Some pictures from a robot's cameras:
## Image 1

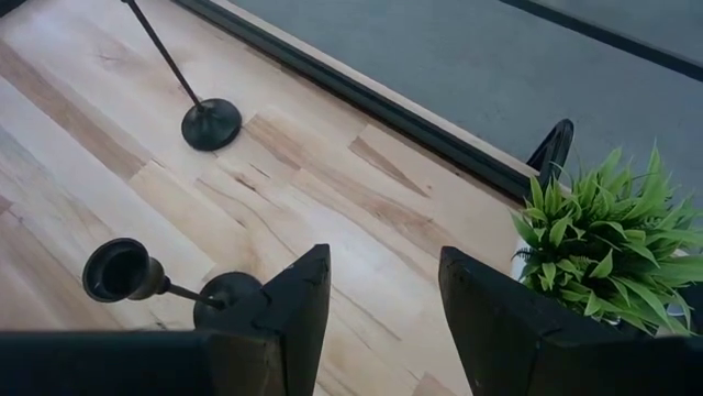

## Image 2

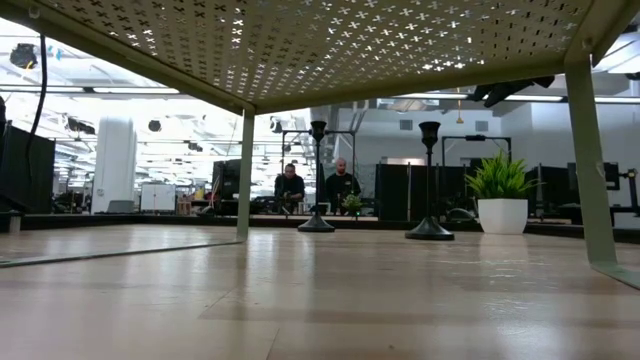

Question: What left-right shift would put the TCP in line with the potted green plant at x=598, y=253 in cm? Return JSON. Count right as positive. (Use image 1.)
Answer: {"right_cm": 13.7}

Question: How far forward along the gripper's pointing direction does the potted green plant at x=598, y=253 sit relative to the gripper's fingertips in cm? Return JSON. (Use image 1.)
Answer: {"value_cm": 9.0}

